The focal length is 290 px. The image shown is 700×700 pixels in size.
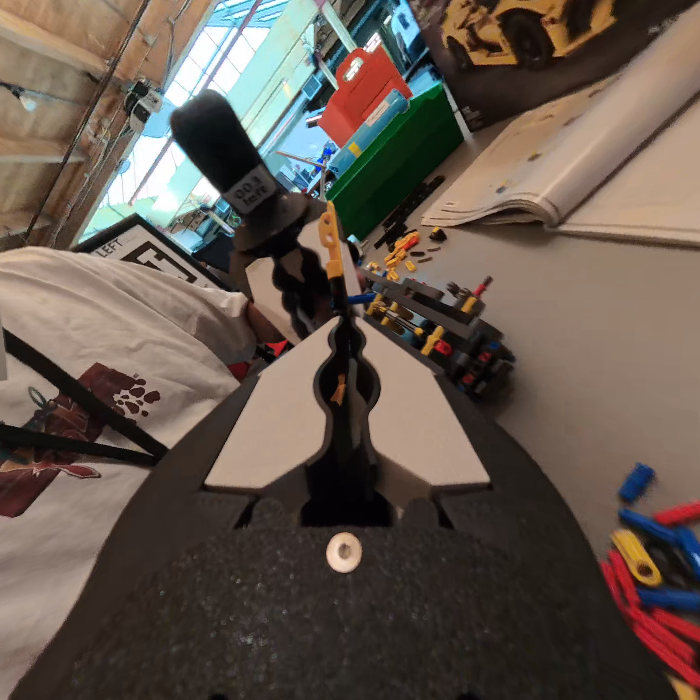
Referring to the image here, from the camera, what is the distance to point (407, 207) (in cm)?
53.5

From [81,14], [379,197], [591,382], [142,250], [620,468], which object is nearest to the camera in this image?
[620,468]

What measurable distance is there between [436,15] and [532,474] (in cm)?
62.4

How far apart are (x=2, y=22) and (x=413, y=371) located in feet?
15.012

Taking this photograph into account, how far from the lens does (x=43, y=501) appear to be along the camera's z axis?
0.685ft

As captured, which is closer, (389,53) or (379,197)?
(379,197)

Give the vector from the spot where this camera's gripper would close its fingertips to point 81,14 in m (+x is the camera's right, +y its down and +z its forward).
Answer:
(-2.779, -3.463, 2.888)

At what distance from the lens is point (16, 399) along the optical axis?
0.774 feet

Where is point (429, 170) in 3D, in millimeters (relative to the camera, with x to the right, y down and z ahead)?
(154, -348, 570)

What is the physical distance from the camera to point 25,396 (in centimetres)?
24.1

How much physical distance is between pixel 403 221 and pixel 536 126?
0.691 feet

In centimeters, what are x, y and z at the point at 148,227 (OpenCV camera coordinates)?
(-56.0, -34.1, 81.6)

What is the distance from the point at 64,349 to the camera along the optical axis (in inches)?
11.13

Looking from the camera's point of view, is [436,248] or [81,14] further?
[81,14]

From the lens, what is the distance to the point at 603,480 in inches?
5.09

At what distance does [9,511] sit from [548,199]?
17.43 inches

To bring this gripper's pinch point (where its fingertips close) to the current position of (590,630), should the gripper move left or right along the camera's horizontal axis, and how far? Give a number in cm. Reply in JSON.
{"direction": "right", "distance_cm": 3.7}

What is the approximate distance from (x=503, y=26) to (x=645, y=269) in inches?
15.96

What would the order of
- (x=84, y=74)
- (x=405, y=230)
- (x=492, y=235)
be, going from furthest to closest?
1. (x=84, y=74)
2. (x=405, y=230)
3. (x=492, y=235)

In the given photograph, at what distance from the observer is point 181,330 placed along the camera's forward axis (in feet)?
1.290

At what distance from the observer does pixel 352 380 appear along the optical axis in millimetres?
324

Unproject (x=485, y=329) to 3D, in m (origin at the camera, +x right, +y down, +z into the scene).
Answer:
(0.087, -0.013, 0.188)

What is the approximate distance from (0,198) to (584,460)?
6065 mm

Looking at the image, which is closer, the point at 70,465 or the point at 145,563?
the point at 145,563

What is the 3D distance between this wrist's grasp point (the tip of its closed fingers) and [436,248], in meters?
0.264

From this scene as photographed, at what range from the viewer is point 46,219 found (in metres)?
4.398

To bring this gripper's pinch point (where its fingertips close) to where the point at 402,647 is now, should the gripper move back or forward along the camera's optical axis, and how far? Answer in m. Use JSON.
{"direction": "back", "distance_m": 0.112}
